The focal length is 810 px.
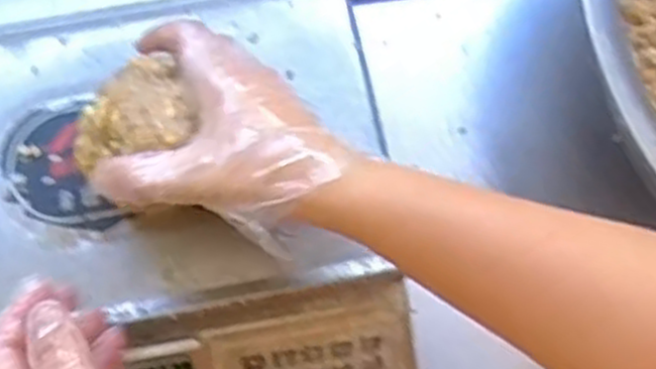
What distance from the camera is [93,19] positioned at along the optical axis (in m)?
0.562

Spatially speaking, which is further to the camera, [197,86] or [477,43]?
[477,43]

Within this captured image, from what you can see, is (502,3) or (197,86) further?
(502,3)

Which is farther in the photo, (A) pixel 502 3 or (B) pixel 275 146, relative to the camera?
(A) pixel 502 3

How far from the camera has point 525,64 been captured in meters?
0.687

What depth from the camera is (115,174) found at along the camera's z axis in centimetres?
43.8

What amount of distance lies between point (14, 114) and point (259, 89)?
0.199 meters

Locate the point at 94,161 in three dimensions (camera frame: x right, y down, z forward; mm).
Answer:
(-134, -13, 459)

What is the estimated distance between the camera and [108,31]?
560 mm

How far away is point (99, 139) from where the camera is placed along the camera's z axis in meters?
0.458

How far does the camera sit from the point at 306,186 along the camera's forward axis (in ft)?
1.336

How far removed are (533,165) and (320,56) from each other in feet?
0.690

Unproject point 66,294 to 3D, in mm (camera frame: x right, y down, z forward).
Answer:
(-153, 64, 470)

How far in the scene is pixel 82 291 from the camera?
1.679 ft

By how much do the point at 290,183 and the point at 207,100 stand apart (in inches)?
2.88

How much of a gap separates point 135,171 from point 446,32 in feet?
1.197

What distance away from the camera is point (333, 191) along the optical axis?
1.330 ft

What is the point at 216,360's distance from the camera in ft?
1.787

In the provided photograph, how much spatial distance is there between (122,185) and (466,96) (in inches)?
13.75

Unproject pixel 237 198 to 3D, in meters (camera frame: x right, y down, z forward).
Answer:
(-0.047, 0.007, 0.418)

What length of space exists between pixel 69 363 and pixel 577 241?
9.72 inches
